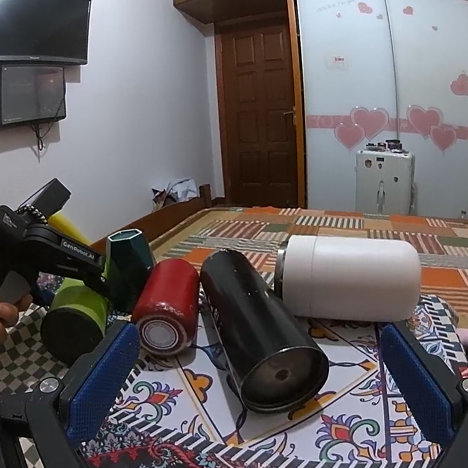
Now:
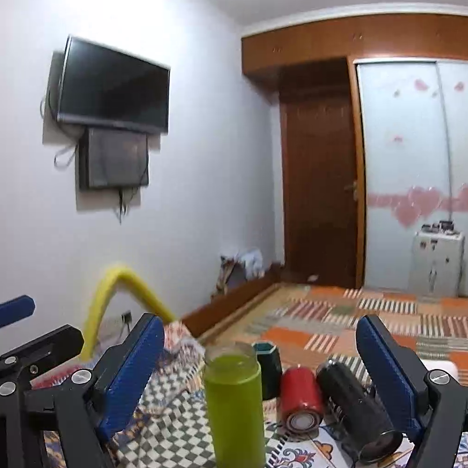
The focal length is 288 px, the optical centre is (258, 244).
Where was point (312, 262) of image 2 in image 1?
[252, 192]
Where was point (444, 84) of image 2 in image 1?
[391, 8]
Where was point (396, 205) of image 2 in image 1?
[337, 125]
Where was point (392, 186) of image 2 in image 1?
[333, 106]
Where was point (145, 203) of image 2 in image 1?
[64, 137]
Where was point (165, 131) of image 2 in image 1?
[84, 62]
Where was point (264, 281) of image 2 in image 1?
[192, 205]
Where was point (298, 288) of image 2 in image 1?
[229, 211]
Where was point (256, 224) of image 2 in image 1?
[191, 156]
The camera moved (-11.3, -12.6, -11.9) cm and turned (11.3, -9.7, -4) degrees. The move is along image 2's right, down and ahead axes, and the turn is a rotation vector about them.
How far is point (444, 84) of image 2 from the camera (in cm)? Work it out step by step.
Match in image 1: (391, 8)
Lens distortion: too large to triangulate
Estimated depth ≈ 162.3 cm
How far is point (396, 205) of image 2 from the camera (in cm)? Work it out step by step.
Match in image 1: (337, 125)
Lens distortion: too large to triangulate
Estimated depth ≈ 203.4 cm
